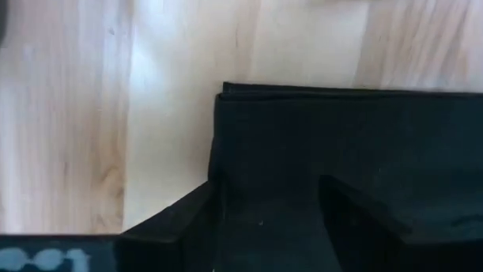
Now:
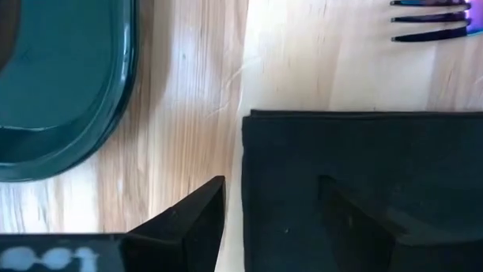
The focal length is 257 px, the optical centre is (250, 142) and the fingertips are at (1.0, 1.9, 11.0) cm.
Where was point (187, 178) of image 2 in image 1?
[63, 165]
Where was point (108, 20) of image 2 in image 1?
out of view
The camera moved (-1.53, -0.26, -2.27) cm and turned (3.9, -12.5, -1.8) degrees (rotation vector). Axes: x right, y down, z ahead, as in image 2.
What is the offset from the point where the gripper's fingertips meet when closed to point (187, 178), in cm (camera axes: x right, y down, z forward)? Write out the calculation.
In image 1: (63, 165)
Lens distortion: small
Corrected for the turn = (63, 165) rotated by (-3.9, 12.5, 1.8) degrees = (136, 175)
Shift in x = 136 - 187 = -51 px
Pixels from centre = 136 - 250 = -114 px
Depth = (focal length · move right - pixels from centre · move ahead) / shift = (257 · (-1.53) - (-114) · (-2.27)) / (-51) = (-393.21 - 258.78) / (-51) = -651.99 / (-51) = 12.8 cm
Right of the camera = (x - centre x) · depth / focal length = (187 - 250) · 12.8 / 257 = -3.1 cm
Down from the camera = (y - centre y) · depth / focal length = (178 - 142) · 12.8 / 257 = 1.8 cm
From the fingertips = (right, down, depth) - fingertips = (-3.1, 1.8, 12.8) - (1.0, 1.9, 11.0) = (-4.1, -0.1, 1.8) cm
Between the fingers? no
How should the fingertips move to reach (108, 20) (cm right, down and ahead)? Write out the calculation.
In image 1: out of view, so can't triangulate
Depth by eye ≈ 11.6 cm
Right of the camera = (x - centre x) · depth / focal length = (108 - 250) · 11.6 / 257 = -6.4 cm
Down from the camera = (y - centre y) · depth / focal length = (20 - 142) · 11.6 / 257 = -5.5 cm
From the fingertips = (right, down, depth) - fingertips = (-6.4, -5.5, 11.6) - (1.0, 1.9, 11.0) = (-7.4, -7.4, 0.6) cm
Between the fingers? no
